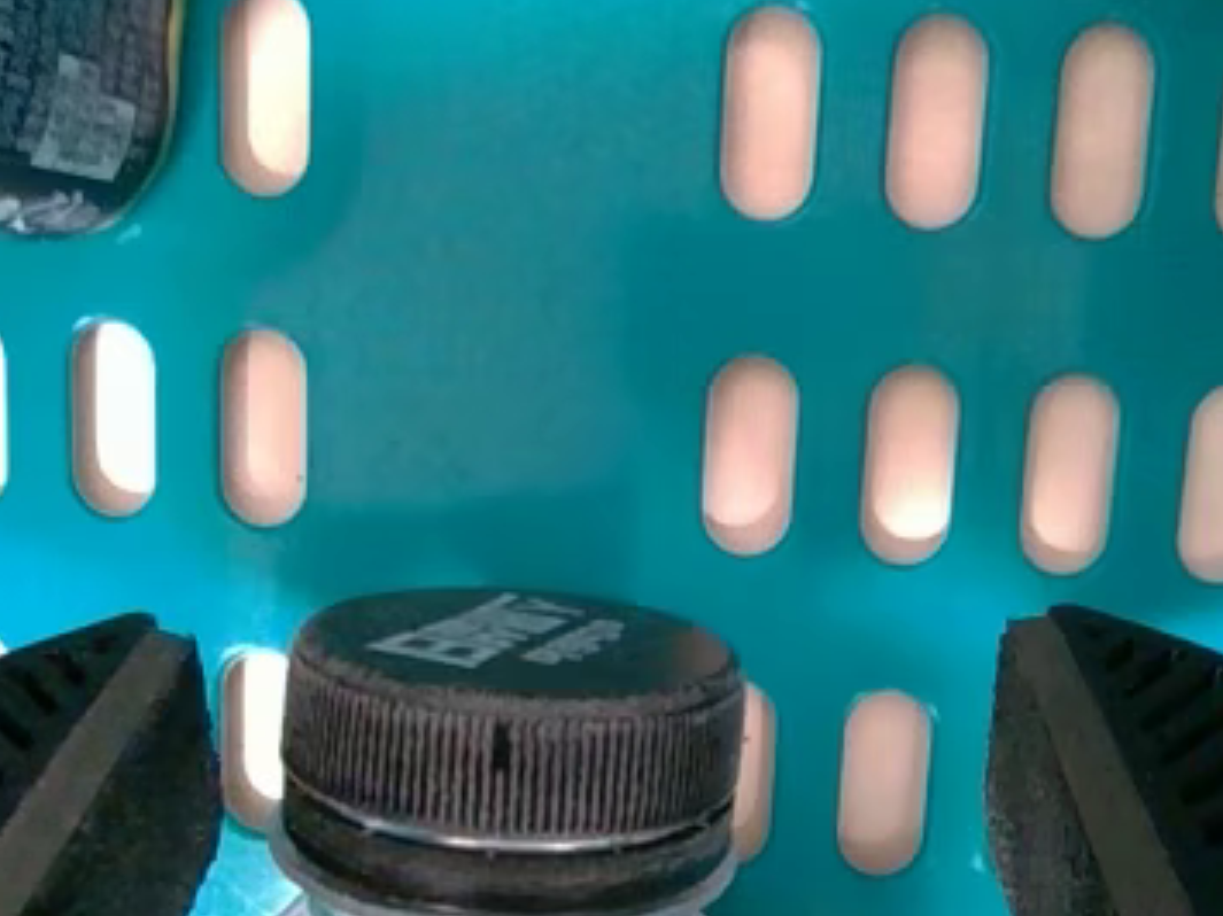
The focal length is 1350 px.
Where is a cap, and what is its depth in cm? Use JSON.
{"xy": [521, 755], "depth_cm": 10.1}
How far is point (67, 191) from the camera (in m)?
0.13
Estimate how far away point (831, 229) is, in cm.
15.0
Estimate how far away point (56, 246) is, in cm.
15.4
